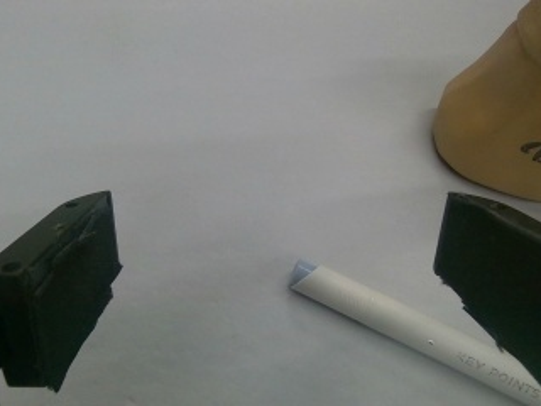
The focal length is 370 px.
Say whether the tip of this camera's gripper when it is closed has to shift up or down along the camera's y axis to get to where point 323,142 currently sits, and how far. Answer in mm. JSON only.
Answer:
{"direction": "up", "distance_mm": 33}

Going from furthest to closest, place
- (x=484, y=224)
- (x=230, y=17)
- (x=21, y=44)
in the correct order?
(x=230, y=17)
(x=21, y=44)
(x=484, y=224)

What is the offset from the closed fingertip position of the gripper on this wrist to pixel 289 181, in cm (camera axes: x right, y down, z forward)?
(0.9, -1.2, 6.0)

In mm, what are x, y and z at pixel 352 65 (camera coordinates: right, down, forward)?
(51, -86, 235)

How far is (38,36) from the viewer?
19.0 cm

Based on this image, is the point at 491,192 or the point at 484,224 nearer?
the point at 484,224

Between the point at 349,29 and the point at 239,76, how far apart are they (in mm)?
101

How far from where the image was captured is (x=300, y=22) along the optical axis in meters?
0.250

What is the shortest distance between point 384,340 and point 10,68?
21.3 centimetres

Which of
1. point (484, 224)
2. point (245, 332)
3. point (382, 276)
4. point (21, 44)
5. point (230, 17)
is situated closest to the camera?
point (484, 224)

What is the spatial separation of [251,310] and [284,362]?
2.1cm

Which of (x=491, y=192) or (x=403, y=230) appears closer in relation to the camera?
(x=403, y=230)

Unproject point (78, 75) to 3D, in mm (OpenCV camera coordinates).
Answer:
(-99, -66, 180)

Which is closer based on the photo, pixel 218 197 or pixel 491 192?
pixel 218 197

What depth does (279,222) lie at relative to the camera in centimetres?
15.9

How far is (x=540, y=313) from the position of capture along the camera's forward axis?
0.076 metres

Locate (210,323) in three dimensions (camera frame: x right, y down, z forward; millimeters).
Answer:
(-21, 43, 129)

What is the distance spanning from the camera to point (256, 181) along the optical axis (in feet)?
0.550

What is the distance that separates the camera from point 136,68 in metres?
0.192

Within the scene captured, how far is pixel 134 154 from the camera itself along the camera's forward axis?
0.161m

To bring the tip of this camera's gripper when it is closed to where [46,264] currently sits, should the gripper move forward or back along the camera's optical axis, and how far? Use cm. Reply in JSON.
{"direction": "back", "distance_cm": 5.2}

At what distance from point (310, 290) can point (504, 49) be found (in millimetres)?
137

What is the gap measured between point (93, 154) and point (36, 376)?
11.7cm

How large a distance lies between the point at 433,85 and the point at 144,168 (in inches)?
7.42

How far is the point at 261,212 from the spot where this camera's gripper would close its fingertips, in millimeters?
47

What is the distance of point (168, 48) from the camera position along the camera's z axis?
20.7 cm

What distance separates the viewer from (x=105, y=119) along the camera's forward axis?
16.9cm
